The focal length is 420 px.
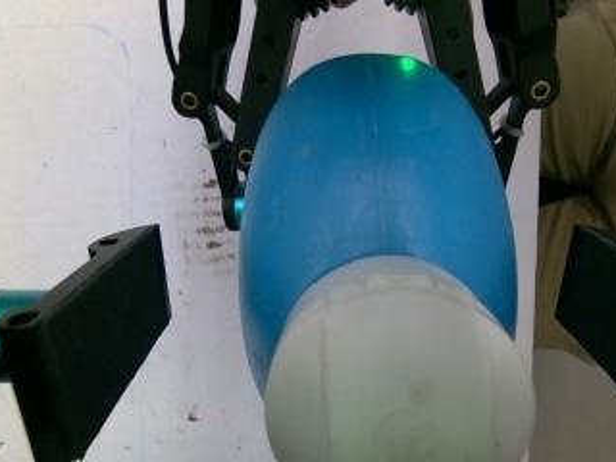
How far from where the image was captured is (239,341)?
1.048 feet

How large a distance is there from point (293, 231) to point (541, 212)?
1.631 feet

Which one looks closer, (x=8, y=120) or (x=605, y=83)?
(x=8, y=120)

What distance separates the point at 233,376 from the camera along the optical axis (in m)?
0.321

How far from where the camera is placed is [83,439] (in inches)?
3.25

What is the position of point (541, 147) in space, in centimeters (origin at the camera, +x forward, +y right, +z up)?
(44.9, 25.8, 9.3)

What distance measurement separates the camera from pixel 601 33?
40.0 cm

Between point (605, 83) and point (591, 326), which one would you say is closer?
point (591, 326)

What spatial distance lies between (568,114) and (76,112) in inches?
17.94

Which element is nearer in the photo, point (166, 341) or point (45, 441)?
point (45, 441)

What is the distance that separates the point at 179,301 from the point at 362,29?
9.54 inches

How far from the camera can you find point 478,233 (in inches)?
2.58

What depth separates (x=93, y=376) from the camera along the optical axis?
87 millimetres

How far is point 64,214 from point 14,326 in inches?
11.22

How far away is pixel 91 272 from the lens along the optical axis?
0.090m

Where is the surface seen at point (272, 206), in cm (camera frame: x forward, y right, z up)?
(6.0, -0.5, 0.3)

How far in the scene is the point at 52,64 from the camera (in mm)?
317
